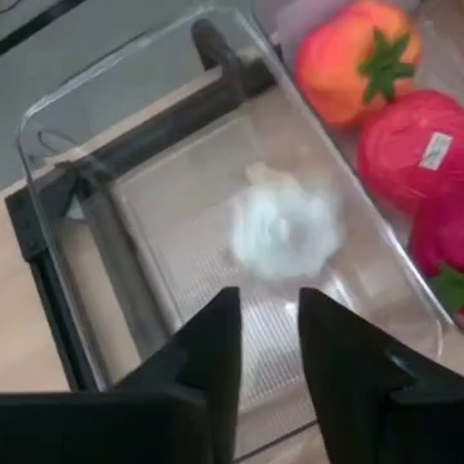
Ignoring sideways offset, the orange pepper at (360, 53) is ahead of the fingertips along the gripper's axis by 180 mm.
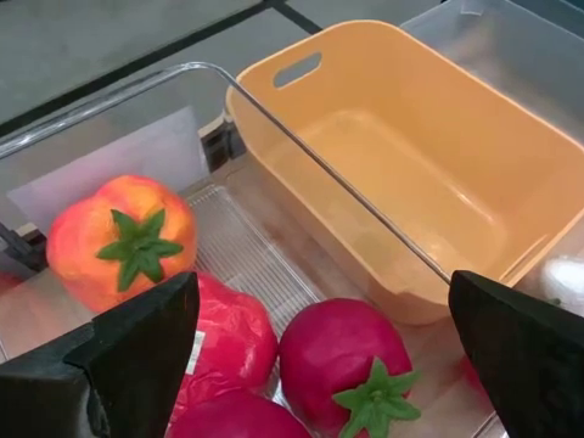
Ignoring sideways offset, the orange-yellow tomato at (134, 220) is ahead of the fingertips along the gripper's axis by 99 mm.
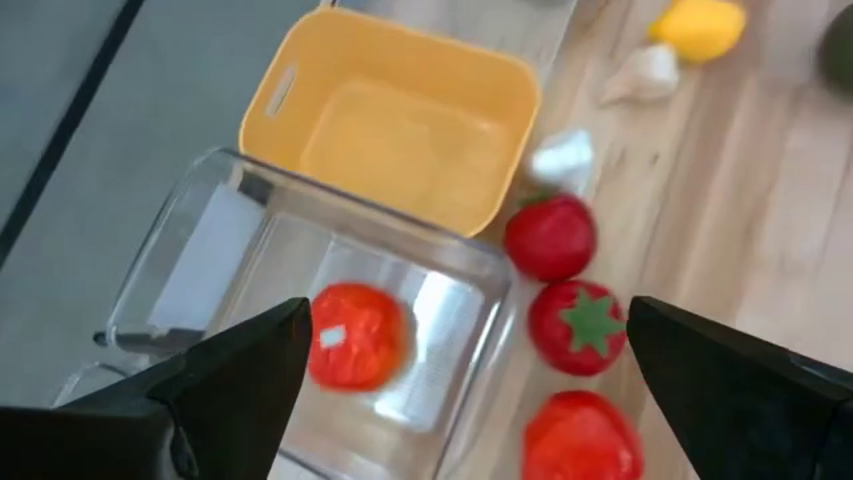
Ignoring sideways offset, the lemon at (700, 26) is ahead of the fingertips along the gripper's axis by 284 mm.
